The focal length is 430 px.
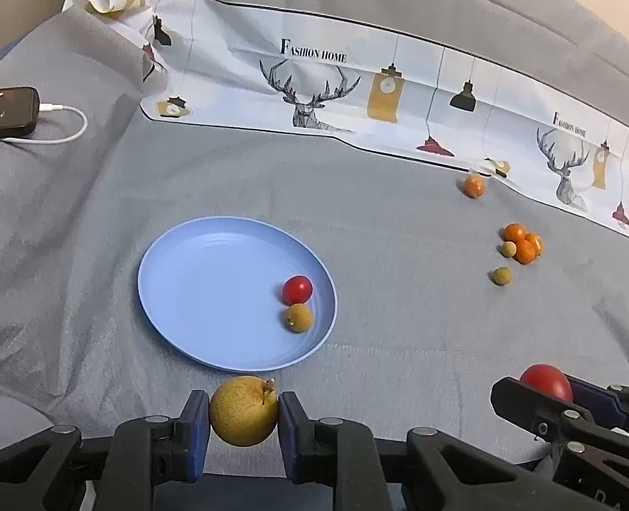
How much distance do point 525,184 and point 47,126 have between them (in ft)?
2.78

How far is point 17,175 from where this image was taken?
0.28 m

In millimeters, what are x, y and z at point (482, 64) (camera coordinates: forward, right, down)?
(765, 350, -388)

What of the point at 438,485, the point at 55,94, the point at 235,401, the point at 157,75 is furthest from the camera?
the point at 157,75

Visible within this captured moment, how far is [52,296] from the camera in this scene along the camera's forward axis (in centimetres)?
33.1

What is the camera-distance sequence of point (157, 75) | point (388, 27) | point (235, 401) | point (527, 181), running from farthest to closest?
point (527, 181) > point (388, 27) > point (157, 75) > point (235, 401)

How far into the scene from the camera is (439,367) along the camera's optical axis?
44.4 centimetres

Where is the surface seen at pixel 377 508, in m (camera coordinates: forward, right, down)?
(0.063, 0.012, 0.042)

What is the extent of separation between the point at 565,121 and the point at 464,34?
324mm

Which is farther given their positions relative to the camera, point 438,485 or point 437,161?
point 437,161

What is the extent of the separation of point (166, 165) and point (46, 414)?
0.37 metres

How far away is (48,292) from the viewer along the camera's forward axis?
327 mm

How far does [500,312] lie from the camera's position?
0.54 meters

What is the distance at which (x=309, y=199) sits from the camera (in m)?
0.59

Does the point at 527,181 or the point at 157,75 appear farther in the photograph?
the point at 527,181

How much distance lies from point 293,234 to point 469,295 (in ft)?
0.80

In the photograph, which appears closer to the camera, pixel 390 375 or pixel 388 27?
pixel 390 375

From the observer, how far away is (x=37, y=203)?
0.31 m

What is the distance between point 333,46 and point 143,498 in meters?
0.79

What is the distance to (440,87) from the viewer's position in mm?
792

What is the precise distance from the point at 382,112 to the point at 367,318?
500 mm

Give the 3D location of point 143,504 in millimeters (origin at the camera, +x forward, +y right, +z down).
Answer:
(59, -28, 42)

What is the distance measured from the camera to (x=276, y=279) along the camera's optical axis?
45.6 cm
